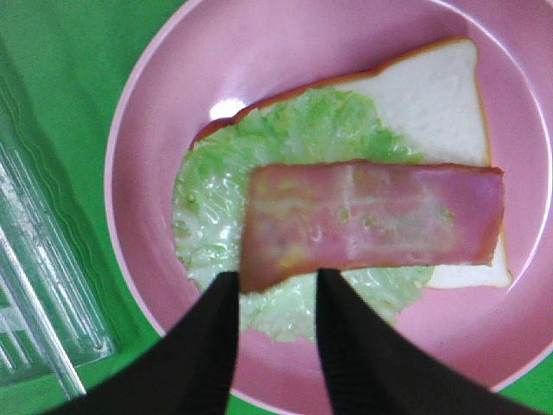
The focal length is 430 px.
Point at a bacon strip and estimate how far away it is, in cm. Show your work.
Position in the image: (348, 215)
Edge pixels: (243, 229), (502, 217)
Span in pixels = √((502 - 243)² + (229 - 217)²) = 259 px
Real span ≈ 10.5 cm
Depth = focal length × real span / span in pixels = 430 × 10.5 / 259 = 17.4 cm
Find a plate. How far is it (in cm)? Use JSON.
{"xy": [221, 56], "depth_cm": 17.9}
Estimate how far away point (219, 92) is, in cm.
18.6
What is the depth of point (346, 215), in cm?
16.8
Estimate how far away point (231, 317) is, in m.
0.103
